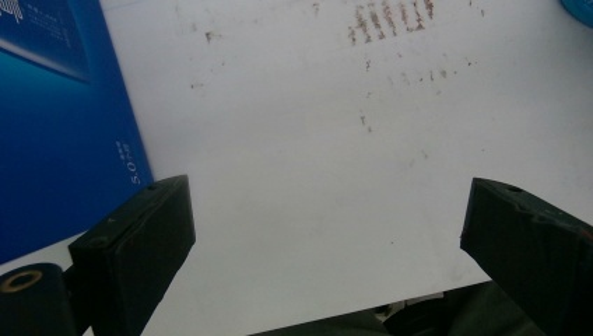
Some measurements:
Operator: How far does the camera sit from pixel (x=252, y=305) in inches?
Robot: 10.6 in
Operator: What's the camera's distance to pixel (x=358, y=255) in inches?
Robot: 10.4 in
Operator: Given pixel (x=80, y=185) and pixel (x=323, y=94), return the one farther from the camera.
Robot: pixel (x=323, y=94)
Operator: How distant is pixel (x=511, y=37) from pixel (x=358, y=255) in inches?
Robot: 8.7 in
Operator: Estimate depth: pixel (x=547, y=126). Use inches.
Robot: 10.0 in
